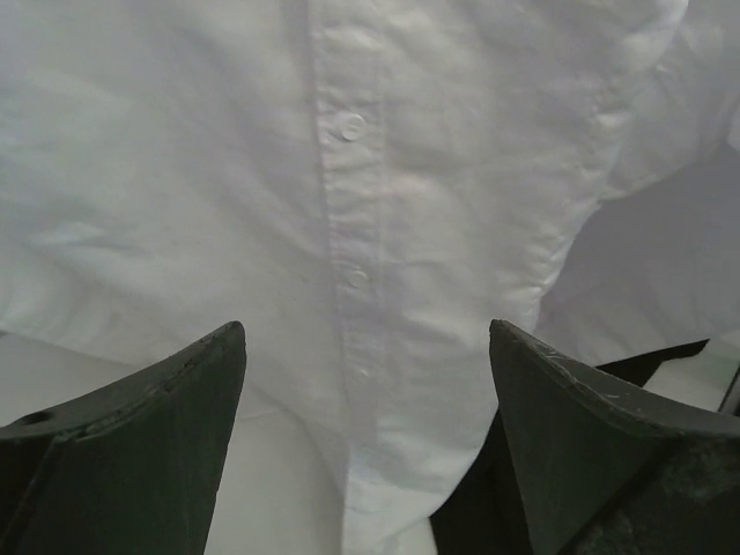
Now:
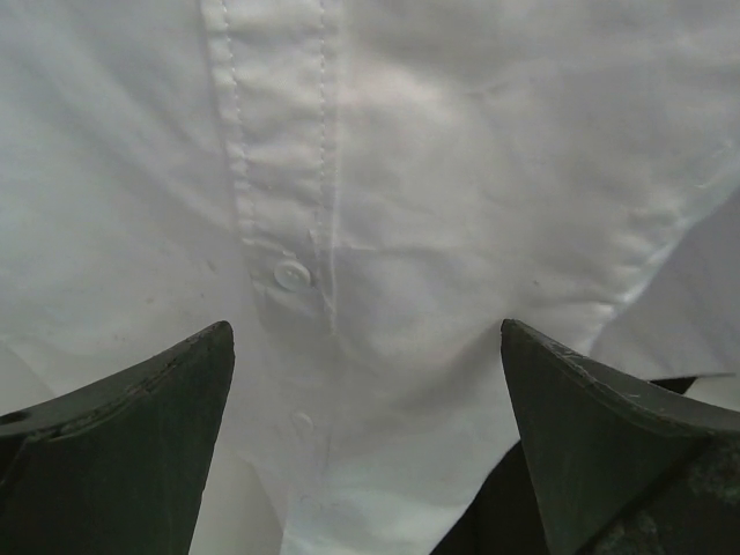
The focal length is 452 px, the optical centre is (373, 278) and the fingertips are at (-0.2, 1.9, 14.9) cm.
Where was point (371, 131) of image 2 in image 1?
[397, 205]
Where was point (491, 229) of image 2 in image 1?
[466, 250]
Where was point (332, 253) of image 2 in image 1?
[380, 265]
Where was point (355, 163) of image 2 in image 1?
[390, 220]
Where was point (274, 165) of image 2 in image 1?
[350, 223]
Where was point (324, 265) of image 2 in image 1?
[376, 272]
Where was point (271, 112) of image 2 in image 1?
[349, 199]
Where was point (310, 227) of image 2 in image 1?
[368, 252]
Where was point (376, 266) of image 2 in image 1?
[404, 271]
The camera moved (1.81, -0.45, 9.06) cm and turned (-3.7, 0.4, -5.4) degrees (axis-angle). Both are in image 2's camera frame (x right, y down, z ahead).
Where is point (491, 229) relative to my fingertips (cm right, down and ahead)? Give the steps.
Match in image 1: (466, 250)
Lens distortion: too large to triangulate
Estimated depth ≈ 14.2 cm
Right of the camera = (x - centre x) * depth / focal length = (491 - 373) * 14.2 / 452 = 3.7 cm
Down from the camera = (y - centre y) * depth / focal length = (229 - 278) * 14.2 / 452 = -1.5 cm
From the fingertips = (right, down, depth) - fingertips = (3.7, -1.5, 14.2) - (-0.2, 1.9, 14.9) = (3.9, -3.4, -0.7) cm
Would closing now pinch that exact spot? no
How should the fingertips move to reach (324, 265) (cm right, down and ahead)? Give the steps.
Match in image 1: (376, 272)
Lens distortion: small
Without the rotation = (376, 272) rotated by (3.7, -0.4, 5.4) degrees = (375, 243)
Disparity in x = 375 - 324 = 51 px
Pixels from centre = 375 - 373 = 2 px
Depth = (focal length * move right - pixels from centre * move ahead) / disparity = (452 * 1.81 - 2 * 9.06) / 51 = (818.12 - 18.12) / 51 = 800 / 51 = 15.7 cm
Right of the camera = (x - centre x) * depth / focal length = (324 - 373) * 15.7 / 452 = -1.7 cm
Down from the camera = (y - centre y) * depth / focal length = (265 - 278) * 15.7 / 452 = -0.5 cm
From the fingertips = (right, down, depth) - fingertips = (-1.7, -0.5, 15.7) - (-0.2, 1.9, 14.9) = (-1.5, -2.4, 0.8) cm
Would closing now pinch that exact spot? no
